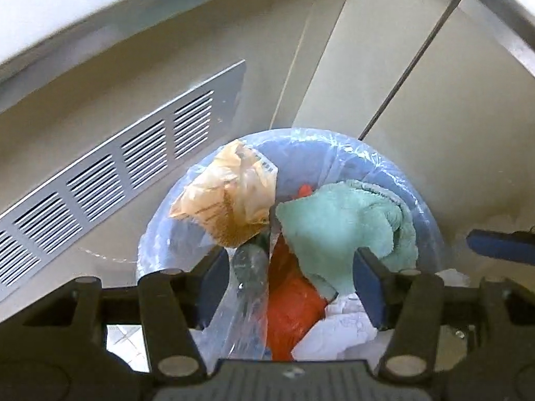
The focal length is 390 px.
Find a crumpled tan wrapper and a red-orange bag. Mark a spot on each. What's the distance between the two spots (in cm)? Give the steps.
Crumpled tan wrapper: pixel (225, 195), depth ~ 25.9 cm
Red-orange bag: pixel (293, 309), depth ~ 28.2 cm
Gap across the image ~ 10.1 cm
Depth gap = 28.2 - 25.9 = 2.3 cm
Straight-line distance = sqrt(gap across the image**2 + depth gap**2) = sqrt(10.1**2 + 2.3**2) = 10.4 cm
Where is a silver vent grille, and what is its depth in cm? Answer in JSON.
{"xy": [94, 190], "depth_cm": 20.5}
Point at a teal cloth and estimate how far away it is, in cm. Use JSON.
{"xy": [339, 232], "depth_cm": 28.6}
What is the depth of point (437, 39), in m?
0.240
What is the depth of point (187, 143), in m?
0.257
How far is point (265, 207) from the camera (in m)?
0.286
